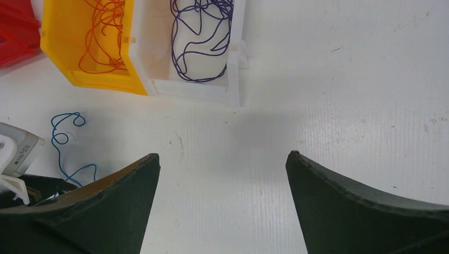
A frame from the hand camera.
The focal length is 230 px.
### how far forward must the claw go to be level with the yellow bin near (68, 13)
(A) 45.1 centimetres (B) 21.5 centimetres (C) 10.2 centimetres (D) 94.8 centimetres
B

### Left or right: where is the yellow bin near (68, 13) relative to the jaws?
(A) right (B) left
B

